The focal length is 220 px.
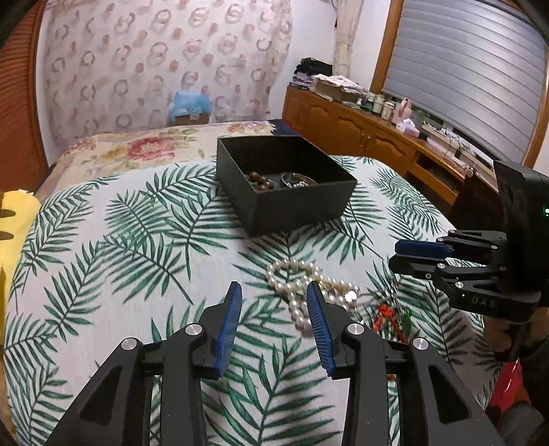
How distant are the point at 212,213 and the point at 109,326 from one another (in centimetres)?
15.9

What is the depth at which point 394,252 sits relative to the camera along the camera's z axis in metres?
0.243

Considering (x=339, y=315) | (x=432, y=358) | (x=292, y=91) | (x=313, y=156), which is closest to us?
(x=432, y=358)

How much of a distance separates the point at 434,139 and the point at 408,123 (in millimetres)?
312

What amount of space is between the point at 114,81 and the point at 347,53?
2.113 metres

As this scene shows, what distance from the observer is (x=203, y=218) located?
230 millimetres

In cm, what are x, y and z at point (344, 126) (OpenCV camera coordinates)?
(53.9, -74.6, 153.2)

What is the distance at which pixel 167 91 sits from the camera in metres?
1.533

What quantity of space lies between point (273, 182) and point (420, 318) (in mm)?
252

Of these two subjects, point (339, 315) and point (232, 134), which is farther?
point (232, 134)

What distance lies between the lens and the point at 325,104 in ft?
5.411

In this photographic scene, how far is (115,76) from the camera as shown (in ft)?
3.836

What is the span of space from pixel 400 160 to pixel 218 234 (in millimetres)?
1361

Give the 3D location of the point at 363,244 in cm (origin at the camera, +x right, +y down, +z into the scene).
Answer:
(10.4, 2.5, 24.4)

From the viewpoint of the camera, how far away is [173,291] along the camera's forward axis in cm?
16.1

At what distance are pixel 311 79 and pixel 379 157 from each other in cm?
108.2

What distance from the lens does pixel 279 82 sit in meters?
1.953

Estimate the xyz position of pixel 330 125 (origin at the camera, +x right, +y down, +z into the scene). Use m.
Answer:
(0.458, -0.807, 1.657)

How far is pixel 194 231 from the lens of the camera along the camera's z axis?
0.214 meters

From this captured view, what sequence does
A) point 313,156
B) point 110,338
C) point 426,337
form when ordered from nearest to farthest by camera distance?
point 110,338, point 426,337, point 313,156

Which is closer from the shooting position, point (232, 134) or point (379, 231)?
point (379, 231)

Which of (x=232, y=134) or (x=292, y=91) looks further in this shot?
(x=292, y=91)

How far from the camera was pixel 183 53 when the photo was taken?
1.363 meters
